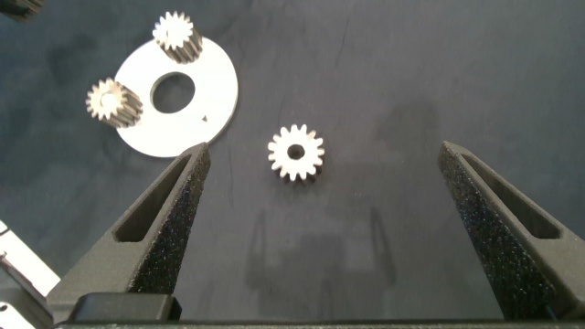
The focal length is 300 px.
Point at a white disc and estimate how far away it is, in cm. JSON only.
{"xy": [165, 132], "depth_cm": 30.4}
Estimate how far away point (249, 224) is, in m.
0.281
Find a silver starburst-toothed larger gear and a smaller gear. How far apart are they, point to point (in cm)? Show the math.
Silver starburst-toothed larger gear: pixel (297, 153), depth: about 27.7 cm
Smaller gear: pixel (114, 104), depth: about 28.3 cm
Gap across the image: about 18.2 cm
Depth gap = 28.3 - 27.7 = 0.6 cm
Distance = sqrt(gap across the image^2 + depth gap^2) = sqrt(18.2^2 + 0.6^2) = 18.2 cm
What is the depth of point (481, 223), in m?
0.096
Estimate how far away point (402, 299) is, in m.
0.255
